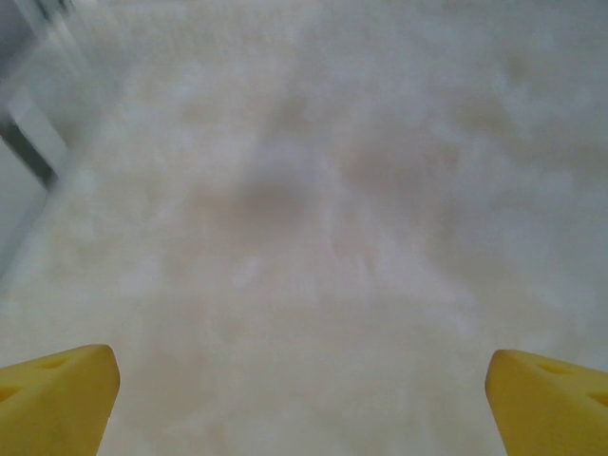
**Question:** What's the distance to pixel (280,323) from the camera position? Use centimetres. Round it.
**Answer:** 15 cm.

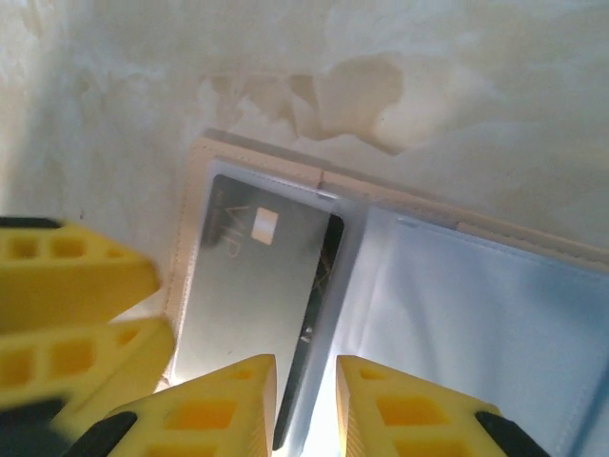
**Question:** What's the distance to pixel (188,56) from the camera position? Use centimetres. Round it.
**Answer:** 15 cm.

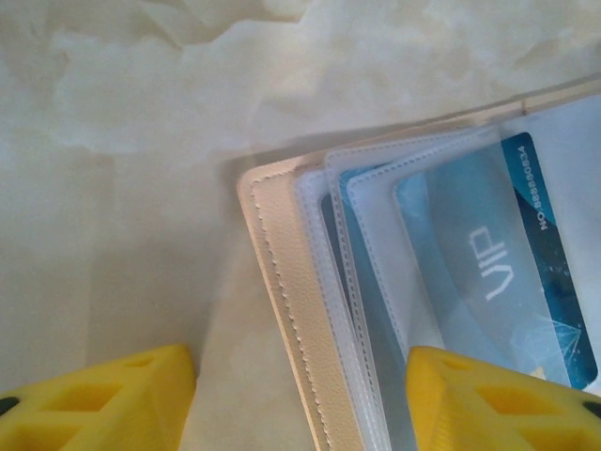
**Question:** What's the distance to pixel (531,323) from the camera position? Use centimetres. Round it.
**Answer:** 12 cm.

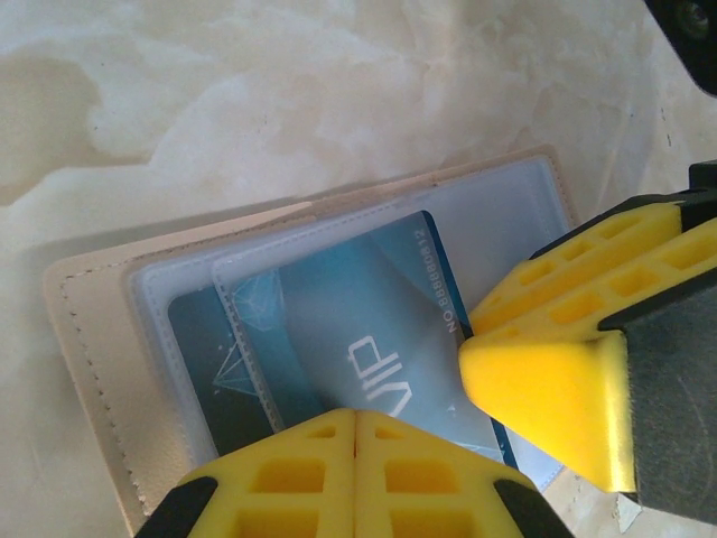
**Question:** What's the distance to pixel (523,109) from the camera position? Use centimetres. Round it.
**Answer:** 16 cm.

